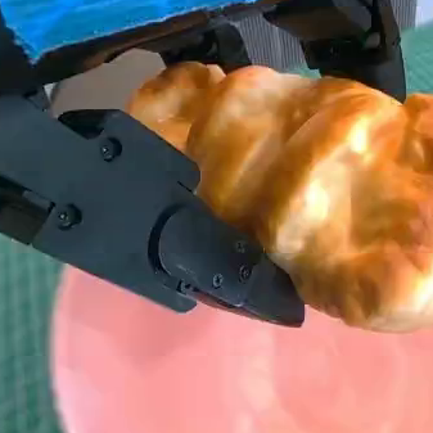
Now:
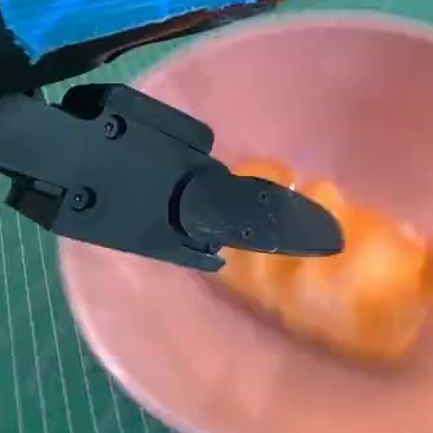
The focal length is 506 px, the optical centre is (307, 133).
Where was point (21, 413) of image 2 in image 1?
out of view
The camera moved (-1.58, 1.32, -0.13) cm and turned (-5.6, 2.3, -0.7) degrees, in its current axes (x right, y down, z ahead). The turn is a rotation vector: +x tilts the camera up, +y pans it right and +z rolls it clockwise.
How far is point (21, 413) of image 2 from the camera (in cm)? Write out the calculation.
In image 1: out of view, so can't triangulate
Depth ≈ 22.5 cm
